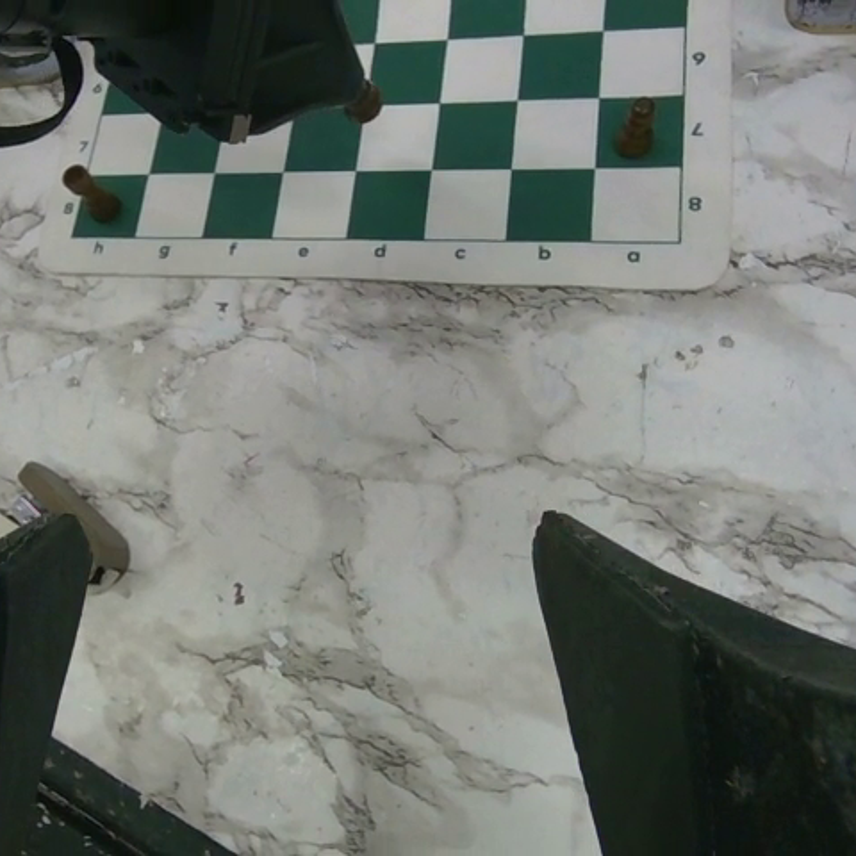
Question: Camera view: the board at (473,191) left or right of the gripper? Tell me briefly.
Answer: Pretty sure it's right.

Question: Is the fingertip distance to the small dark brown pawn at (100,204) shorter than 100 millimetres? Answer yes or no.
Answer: No.

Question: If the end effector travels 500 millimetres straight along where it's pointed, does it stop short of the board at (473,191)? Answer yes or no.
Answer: No.

